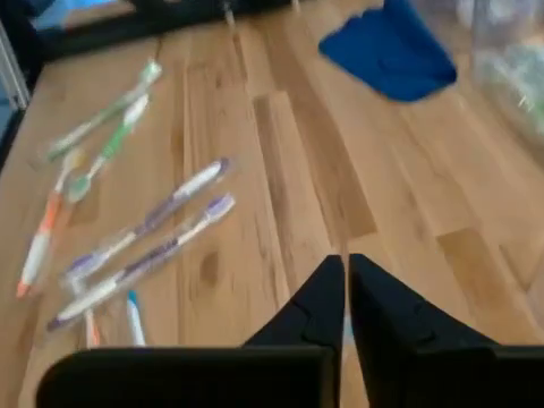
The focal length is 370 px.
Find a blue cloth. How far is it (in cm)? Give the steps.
Pixel: (382, 47)
Opposite edges: (361, 80), (428, 31)
Size in pixels = √((428 - 361)² + (80 - 31)²) = 83 px
Real size ≈ 10.7 cm
Depth = focal length · real size / size in pixels = 370 · 10.7 / 83 = 47.7 cm
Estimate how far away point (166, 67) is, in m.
0.53
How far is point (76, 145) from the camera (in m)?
0.45
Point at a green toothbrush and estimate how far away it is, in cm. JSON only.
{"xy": [79, 186], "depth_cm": 40.1}
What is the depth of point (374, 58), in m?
0.47
